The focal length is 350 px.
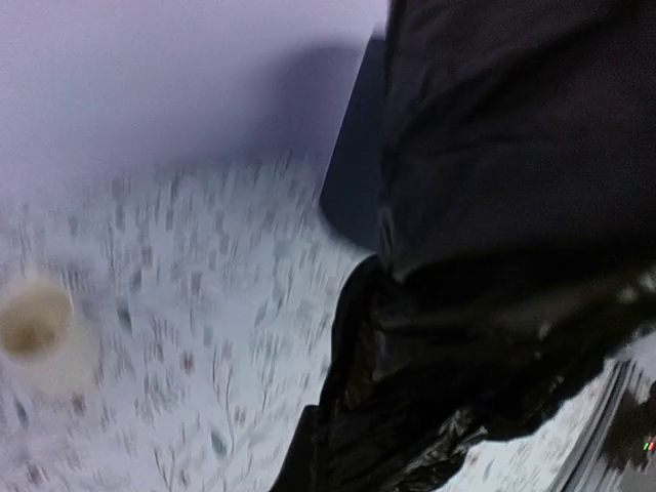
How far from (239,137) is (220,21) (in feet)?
0.605

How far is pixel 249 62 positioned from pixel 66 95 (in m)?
0.275

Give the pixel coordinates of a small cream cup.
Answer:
[36, 323]

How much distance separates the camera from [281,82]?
1.761ft

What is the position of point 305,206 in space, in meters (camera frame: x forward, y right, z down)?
(0.468, -0.026, -0.047)

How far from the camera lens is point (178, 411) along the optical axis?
26.6 cm

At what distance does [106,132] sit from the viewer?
1.429ft

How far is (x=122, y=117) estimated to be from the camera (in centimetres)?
43.4

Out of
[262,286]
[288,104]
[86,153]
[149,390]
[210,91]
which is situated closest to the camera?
[149,390]

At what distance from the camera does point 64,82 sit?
0.337 meters

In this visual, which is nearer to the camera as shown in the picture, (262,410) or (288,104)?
(262,410)

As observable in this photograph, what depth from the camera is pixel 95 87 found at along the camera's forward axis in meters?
0.373

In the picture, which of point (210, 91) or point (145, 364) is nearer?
point (145, 364)

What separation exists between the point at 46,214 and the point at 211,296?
0.239 meters

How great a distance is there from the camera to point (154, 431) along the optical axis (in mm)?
248

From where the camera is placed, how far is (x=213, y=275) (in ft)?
1.191

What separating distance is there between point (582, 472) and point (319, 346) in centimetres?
42.4

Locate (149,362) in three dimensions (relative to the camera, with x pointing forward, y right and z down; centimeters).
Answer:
(28.3, -16.3, 11.2)
